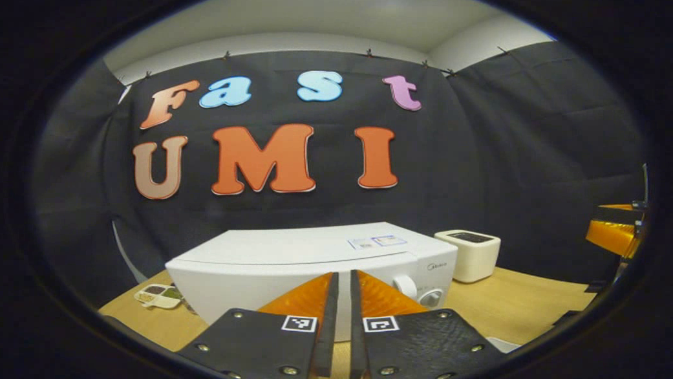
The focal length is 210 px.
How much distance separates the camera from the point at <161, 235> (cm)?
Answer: 63.1 cm or so.
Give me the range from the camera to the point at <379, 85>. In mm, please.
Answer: I'd say 758 mm.
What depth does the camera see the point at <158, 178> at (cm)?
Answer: Around 61.4 cm.
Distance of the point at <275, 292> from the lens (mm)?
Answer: It's roughly 197 mm from the lens.
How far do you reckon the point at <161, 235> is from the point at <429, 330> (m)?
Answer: Approximately 0.993 m.
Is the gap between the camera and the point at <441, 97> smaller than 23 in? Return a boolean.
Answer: false
